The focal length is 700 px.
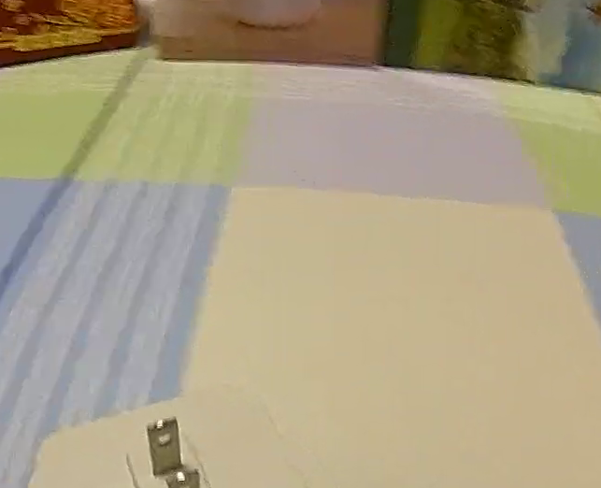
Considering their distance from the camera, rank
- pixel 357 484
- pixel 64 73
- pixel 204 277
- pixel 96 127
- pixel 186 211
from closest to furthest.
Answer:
pixel 357 484 < pixel 204 277 < pixel 186 211 < pixel 96 127 < pixel 64 73

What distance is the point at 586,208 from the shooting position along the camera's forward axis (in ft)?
1.034

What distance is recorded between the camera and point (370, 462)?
18.8 cm

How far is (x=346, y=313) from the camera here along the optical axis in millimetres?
239

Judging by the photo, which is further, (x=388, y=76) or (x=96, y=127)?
(x=388, y=76)

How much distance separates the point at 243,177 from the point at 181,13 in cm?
14.6

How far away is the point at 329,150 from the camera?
33.2 centimetres

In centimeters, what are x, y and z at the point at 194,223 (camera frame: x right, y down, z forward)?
(-4.1, -0.8, 27.4)

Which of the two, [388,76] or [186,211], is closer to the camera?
[186,211]

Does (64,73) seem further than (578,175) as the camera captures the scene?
Yes

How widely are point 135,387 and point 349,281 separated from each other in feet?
0.292

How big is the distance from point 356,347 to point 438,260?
62mm

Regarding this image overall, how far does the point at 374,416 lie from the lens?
0.202 m

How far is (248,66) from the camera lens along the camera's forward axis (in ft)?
1.354

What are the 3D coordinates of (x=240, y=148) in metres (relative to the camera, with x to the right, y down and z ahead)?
(-0.027, -0.045, 0.327)

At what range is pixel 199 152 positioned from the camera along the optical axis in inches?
12.61

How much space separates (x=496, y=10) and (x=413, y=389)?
0.286 m

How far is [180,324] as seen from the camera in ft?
0.745

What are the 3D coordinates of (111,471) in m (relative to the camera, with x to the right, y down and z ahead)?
(-0.039, 0.047, 0.137)

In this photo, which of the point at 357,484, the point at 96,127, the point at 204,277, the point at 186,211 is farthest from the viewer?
the point at 96,127

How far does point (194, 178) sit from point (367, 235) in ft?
0.263

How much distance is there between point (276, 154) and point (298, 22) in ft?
0.403

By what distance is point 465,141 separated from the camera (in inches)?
13.99
